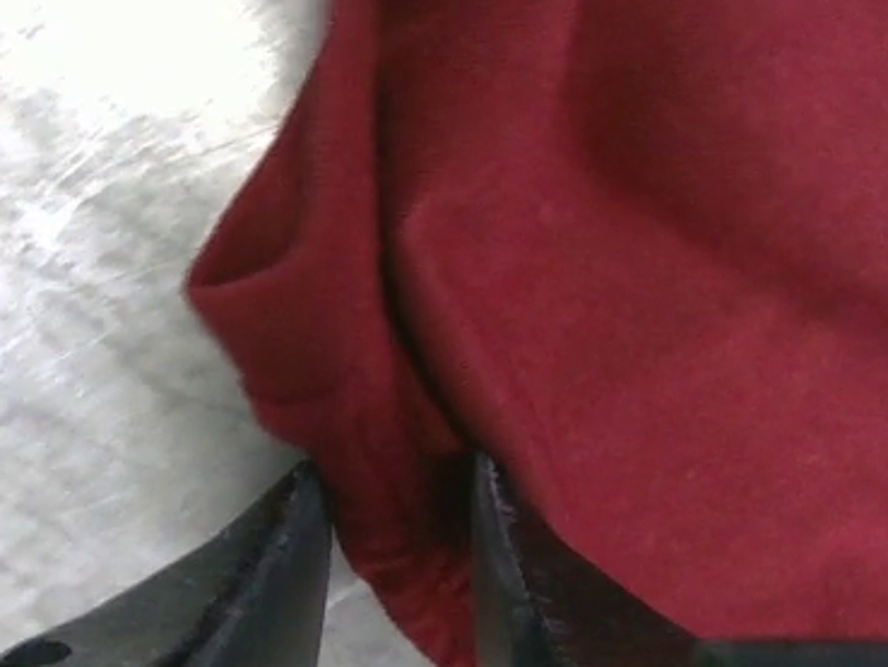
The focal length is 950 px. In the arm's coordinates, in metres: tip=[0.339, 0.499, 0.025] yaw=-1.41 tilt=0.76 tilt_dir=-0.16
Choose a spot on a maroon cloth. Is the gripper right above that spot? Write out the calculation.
Maroon cloth: at (718, 174)
Spot straight below the gripper: (397, 480)
Error right in the image ≈ 0.041 m
Error up in the image ≈ 0.047 m
Image right, in the arm's axes = (cos(yaw), sin(yaw)) = (cos(-1.41), sin(-1.41)) = (0.160, -0.987)
Image up, in the arm's axes = (-sin(yaw), cos(yaw)) = (0.987, 0.160)
Move = error right × image right + error up × image up = 0.041 × (0.160, -0.987) + 0.047 × (0.987, 0.160) = (0.053, -0.033) m
New position = tip + move = (0.339, 0.499) + (0.053, -0.033) = (0.392, 0.466) m
Length of the move = √(0.053² + (-0.033)²) = 0.062 m
Lined up (within 0.02 m)? 0.062 ≥ 0.02, so no
